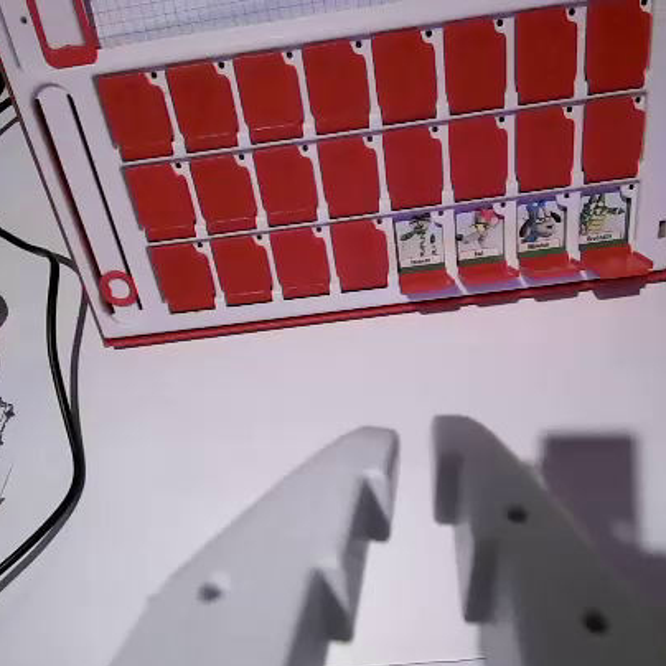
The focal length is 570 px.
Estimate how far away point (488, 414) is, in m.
0.30
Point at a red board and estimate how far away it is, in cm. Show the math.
Pixel: (134, 103)
Opposite edges: (108, 122), (164, 107)
Size in pixels = sqrt((164 - 108)^2 + (122 - 107)^2) = 58 px
True size: about 2.7 cm
Depth = focal length * true size / size in pixels = 570 * 2.7 / 58 = 26.5 cm
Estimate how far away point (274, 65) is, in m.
0.25
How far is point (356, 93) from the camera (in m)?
0.26
